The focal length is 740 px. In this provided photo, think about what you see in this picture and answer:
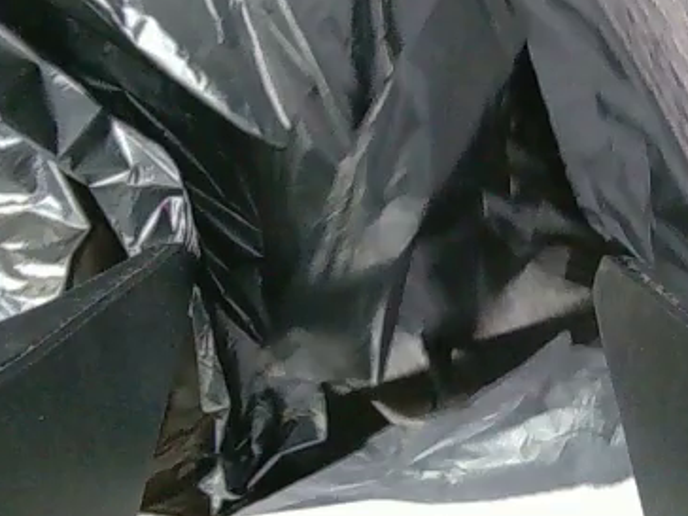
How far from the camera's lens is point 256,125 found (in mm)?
132

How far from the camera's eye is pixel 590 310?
0.512ft

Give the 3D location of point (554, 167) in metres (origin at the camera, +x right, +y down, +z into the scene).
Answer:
(0.042, -0.018, 0.144)

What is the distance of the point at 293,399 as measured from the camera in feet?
0.543

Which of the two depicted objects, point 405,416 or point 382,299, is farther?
point 405,416

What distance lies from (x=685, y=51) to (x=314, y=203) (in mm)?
77

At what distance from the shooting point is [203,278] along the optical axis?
158 mm

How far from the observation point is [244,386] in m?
0.166

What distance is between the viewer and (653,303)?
4.55 inches

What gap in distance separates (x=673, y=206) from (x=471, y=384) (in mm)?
57

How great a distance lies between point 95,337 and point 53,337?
0.033 feet

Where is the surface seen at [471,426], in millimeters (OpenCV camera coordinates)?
(28, 37, 166)

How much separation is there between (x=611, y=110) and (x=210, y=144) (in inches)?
3.03

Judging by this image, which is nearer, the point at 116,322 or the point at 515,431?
the point at 116,322

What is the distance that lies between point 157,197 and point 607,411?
10.8 centimetres

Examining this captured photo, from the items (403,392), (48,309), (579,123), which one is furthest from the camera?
(403,392)

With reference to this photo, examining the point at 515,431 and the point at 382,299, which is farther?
the point at 515,431

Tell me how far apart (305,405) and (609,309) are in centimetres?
6.8

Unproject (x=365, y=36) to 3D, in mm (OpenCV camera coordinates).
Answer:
(4, -38, 125)

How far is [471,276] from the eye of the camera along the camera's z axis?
154mm

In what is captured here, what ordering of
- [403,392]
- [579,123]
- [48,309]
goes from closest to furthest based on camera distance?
[48,309] → [579,123] → [403,392]

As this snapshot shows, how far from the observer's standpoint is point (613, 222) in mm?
140

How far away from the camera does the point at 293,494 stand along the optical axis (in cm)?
17.7
